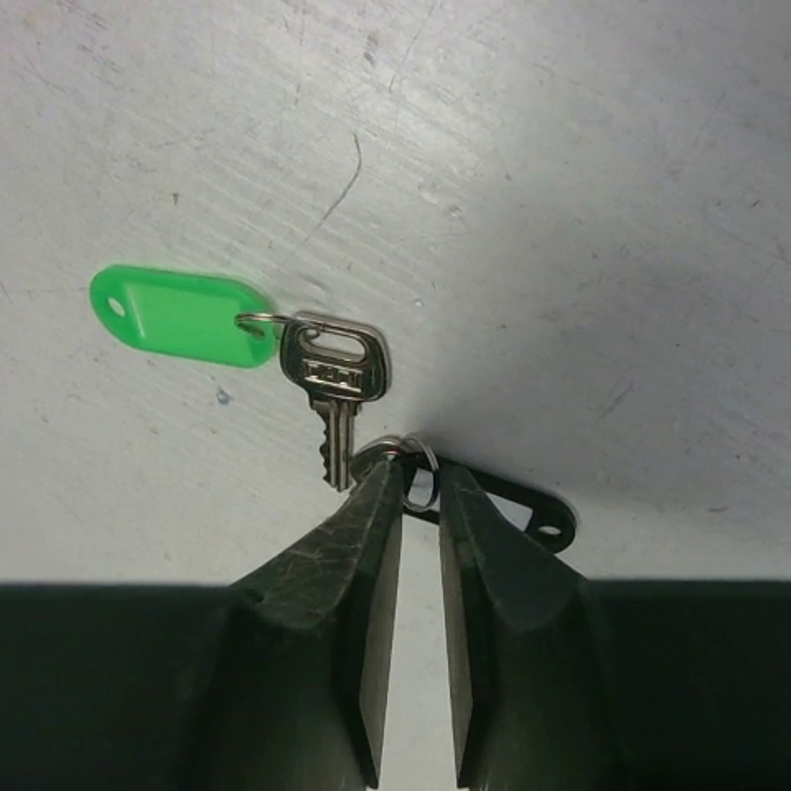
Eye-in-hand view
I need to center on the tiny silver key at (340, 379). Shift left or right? Left.
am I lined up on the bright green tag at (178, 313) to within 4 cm No.
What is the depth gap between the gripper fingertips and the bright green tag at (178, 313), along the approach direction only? About 2.9 cm.
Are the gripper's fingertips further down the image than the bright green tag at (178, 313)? Yes.
